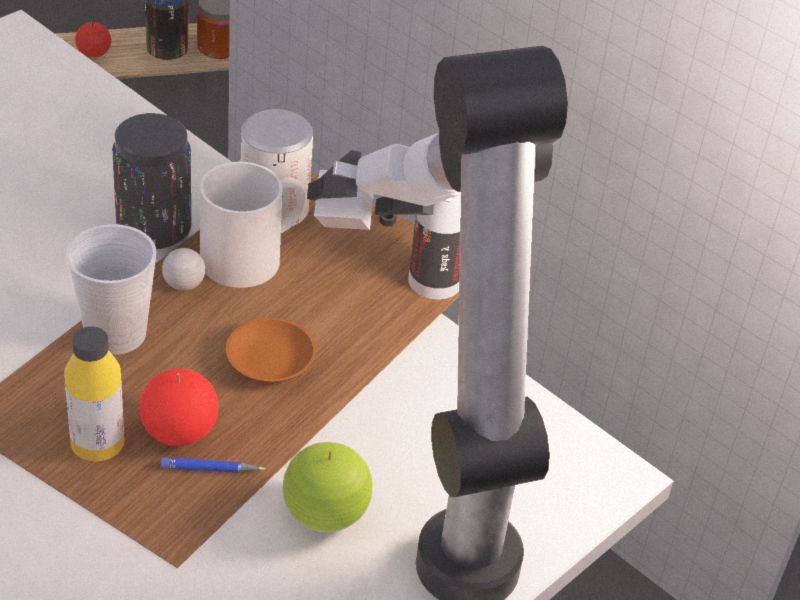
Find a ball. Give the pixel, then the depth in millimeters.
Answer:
(183, 269), 1547 millimeters

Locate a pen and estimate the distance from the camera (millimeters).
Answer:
(207,465), 1398 millimeters

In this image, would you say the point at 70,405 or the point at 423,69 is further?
the point at 423,69

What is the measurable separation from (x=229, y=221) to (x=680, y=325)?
611mm

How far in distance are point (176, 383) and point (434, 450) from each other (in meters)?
0.267

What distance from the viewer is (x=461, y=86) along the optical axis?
1066mm

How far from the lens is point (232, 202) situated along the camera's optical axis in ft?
5.283

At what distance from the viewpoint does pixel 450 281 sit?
5.203ft

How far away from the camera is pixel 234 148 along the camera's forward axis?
238.3cm

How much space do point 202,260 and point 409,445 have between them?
0.295 meters

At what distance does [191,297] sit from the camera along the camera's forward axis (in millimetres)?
1570

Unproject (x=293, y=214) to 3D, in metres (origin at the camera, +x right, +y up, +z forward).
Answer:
(-0.111, 0.089, 1.622)

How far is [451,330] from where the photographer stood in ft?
5.145

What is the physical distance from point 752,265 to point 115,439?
0.748m

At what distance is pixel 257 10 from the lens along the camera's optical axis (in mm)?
2181

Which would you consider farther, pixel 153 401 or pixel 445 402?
pixel 445 402

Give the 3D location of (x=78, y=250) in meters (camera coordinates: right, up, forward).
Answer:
(-0.304, 0.047, 1.471)

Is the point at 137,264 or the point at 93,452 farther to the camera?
the point at 137,264

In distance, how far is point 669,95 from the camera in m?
1.709
